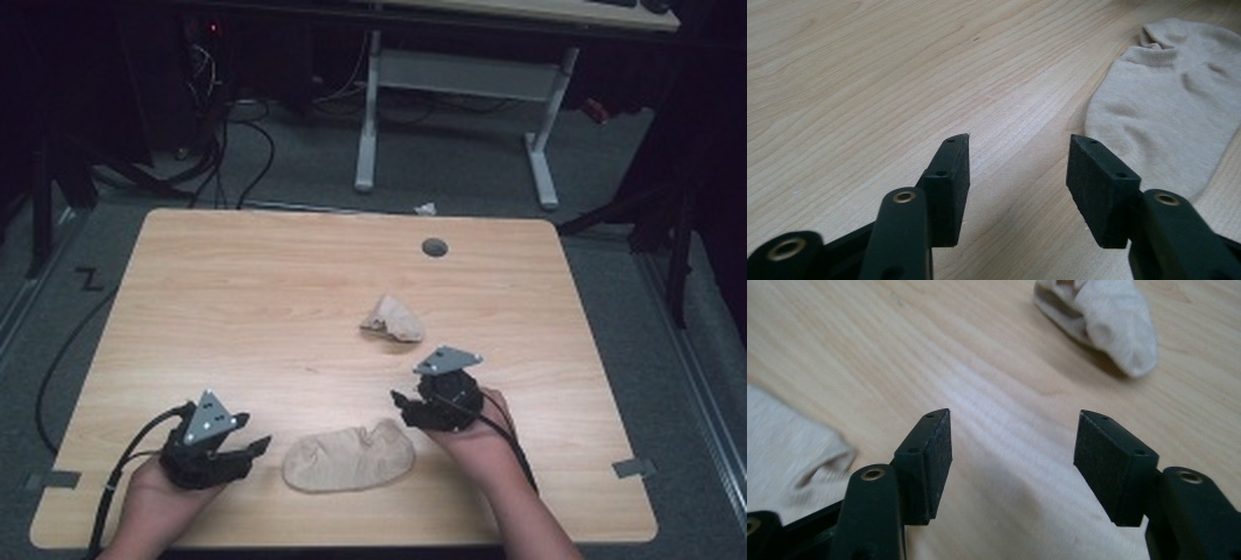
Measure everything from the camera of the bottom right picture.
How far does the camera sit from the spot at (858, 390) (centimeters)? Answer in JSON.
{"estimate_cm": 15}
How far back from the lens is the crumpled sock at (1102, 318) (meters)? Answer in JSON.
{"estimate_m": 0.15}
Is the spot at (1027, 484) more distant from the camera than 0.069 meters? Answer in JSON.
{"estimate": true}
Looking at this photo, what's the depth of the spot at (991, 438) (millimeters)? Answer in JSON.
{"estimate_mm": 145}
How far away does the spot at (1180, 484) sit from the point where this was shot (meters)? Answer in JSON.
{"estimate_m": 0.06}
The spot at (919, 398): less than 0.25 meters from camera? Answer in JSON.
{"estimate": true}
